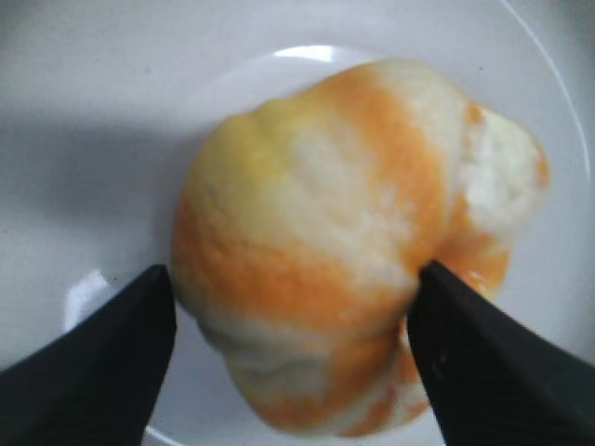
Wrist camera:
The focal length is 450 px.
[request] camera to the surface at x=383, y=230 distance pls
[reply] 101 mm.
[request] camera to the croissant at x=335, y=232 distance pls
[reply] 97 mm.
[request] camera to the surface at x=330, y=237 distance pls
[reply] 96 mm.
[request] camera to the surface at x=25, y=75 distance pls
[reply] 131 mm.
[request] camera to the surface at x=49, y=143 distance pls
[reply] 135 mm.
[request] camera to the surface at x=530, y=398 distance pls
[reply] 67 mm.
